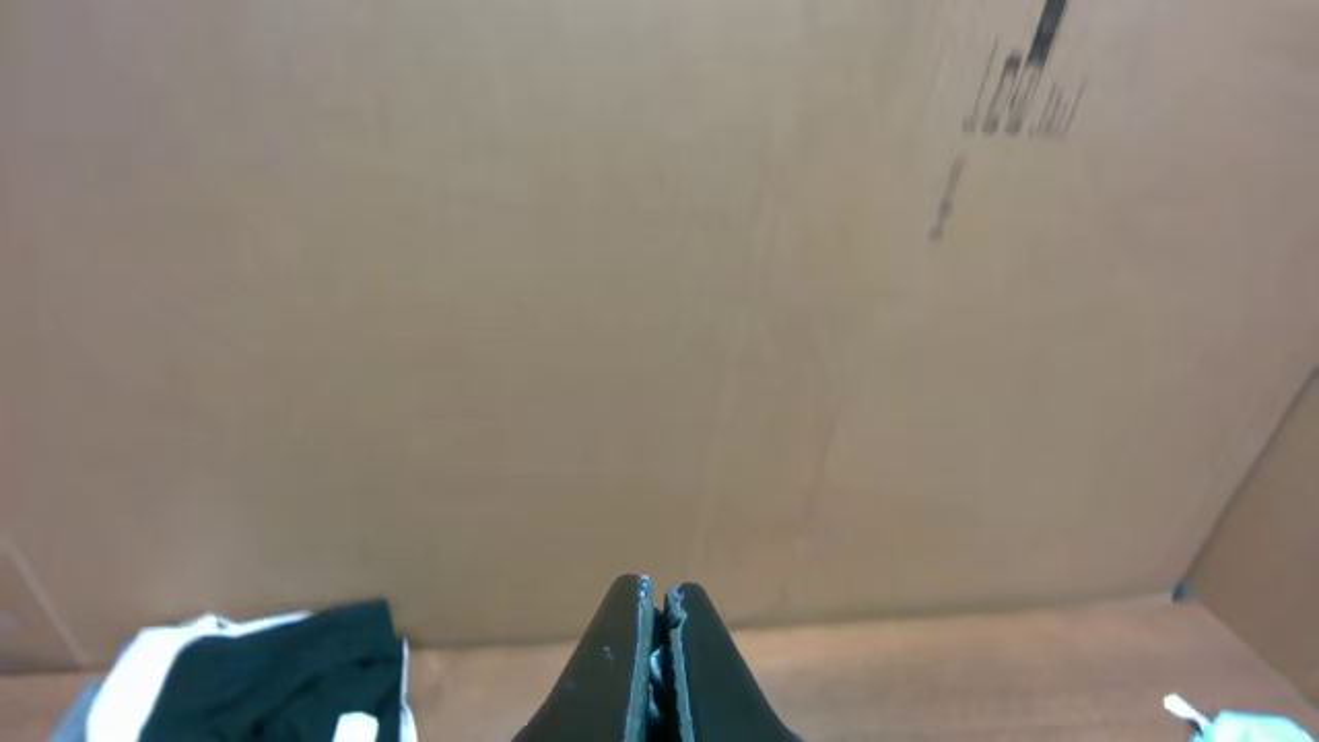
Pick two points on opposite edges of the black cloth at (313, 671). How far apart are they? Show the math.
Actual size ≈ 20.3 cm
Edge pixels: (170, 671), (400, 671)
Size in pixels = 400 − 170 = 230 px
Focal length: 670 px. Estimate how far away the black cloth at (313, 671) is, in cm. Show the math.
Depth = focal length × actual size / size in pixels = 670 × 20.3 / 230 = 59.1 cm
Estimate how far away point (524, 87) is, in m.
0.50
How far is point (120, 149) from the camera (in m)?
0.47
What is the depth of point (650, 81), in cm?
51.4
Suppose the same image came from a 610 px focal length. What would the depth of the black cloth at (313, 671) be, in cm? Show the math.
Depth = focal length × actual size / size in pixels = 610 × 20.3 / 230 = 53.8 cm
